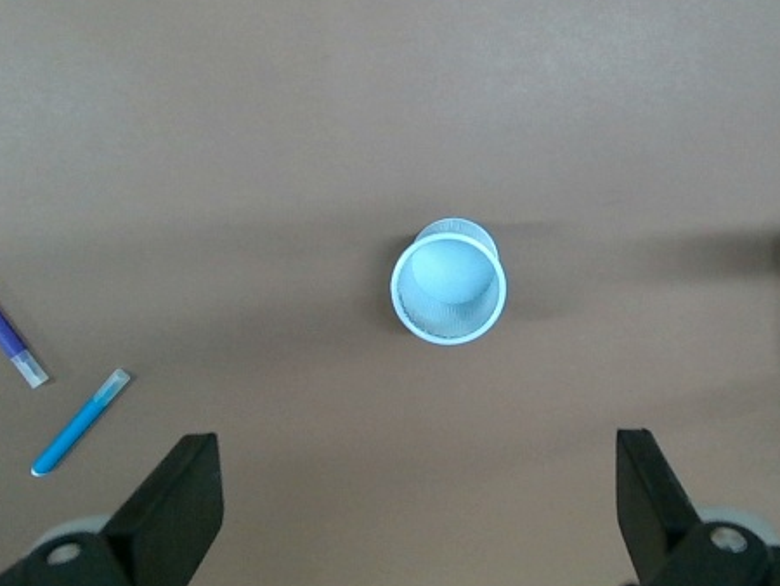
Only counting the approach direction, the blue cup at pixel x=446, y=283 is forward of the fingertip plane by 434 millimeters.
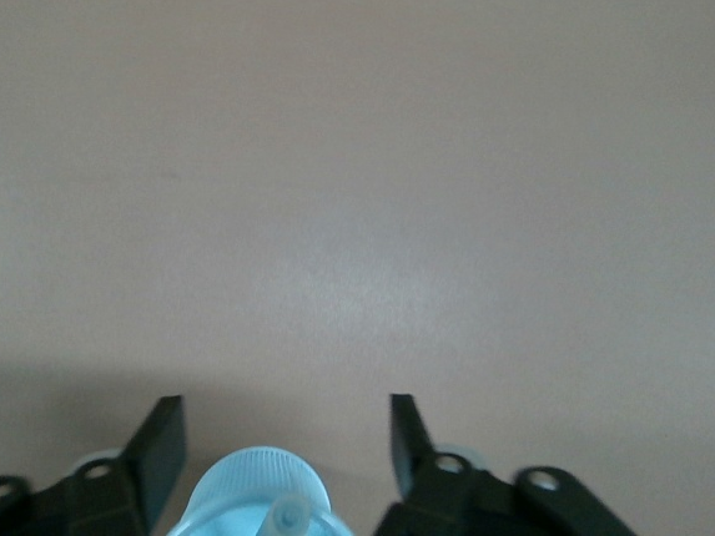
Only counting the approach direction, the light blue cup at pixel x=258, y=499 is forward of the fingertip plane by 38 millimeters.
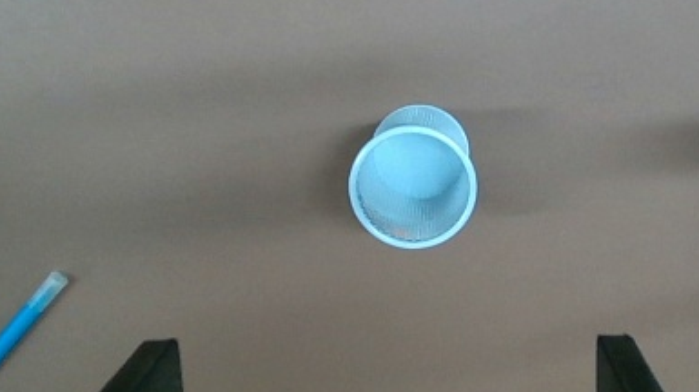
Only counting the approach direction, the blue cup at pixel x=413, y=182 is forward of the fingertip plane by 407 millimeters.
